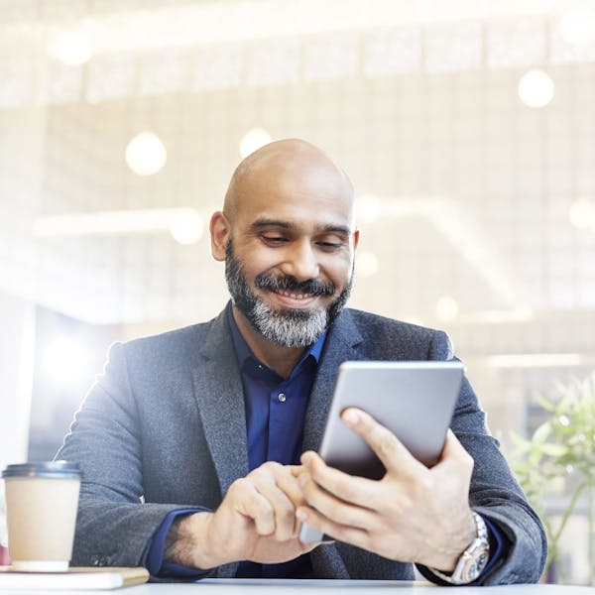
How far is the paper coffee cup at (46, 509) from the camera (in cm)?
88.1
